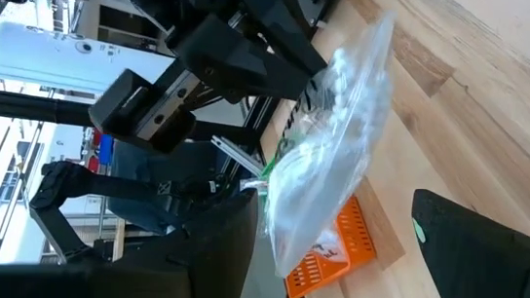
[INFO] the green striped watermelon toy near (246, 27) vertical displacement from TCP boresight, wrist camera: No green striped watermelon toy in this image.
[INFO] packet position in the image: (334, 137)
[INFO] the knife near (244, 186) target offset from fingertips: Knife not found.
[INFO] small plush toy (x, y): Not found.
